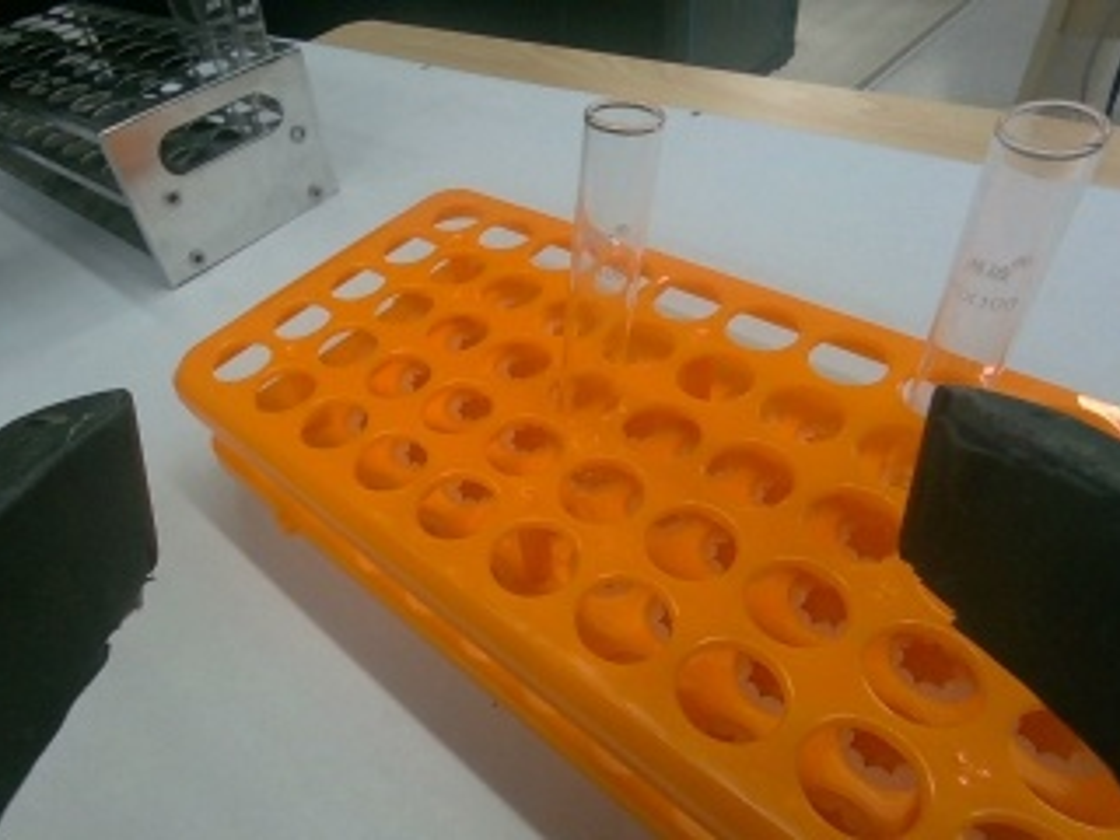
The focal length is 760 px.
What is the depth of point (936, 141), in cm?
38.0
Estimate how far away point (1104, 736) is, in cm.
6.6
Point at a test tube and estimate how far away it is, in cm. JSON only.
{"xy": [1051, 134], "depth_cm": 11.7}
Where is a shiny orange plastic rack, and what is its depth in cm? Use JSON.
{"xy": [628, 547], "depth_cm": 15.3}
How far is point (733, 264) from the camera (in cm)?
29.7
